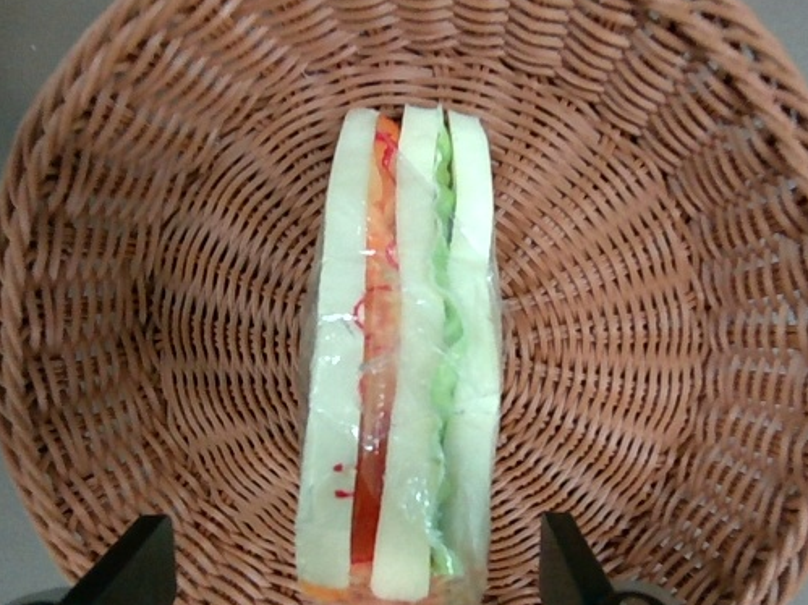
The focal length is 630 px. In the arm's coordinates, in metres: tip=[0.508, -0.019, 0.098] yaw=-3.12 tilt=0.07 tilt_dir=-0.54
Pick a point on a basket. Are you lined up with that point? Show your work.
Basket: at (697, 219)
Where the gripper would land: (395, 524)
Error right in the picture ≈ 0.101 m
Error up in the picture ≈ 0.081 m
Picture right, in the arm's axes = (cos(yaw), sin(yaw)) = (cos(-3.12), sin(-3.12)) = (-1.000, -0.022)
Picture up, in the arm's axes = (-sin(yaw), cos(yaw)) = (0.022, -1.000)
Move = error right * picture right + error up * picture up = 0.101 * (-1.000, -0.022) + 0.081 * (0.022, -1.000) = (-0.099, -0.083) m
Target = tip + move = (0.508, -0.019) + (-0.099, -0.083) = (0.409, -0.102) m
Distance to move = sqrt((-0.099)^2 + (-0.083)^2) = 0.129 m
Lined up (within 0.02 m)? 0.129 >= 0.02, so no
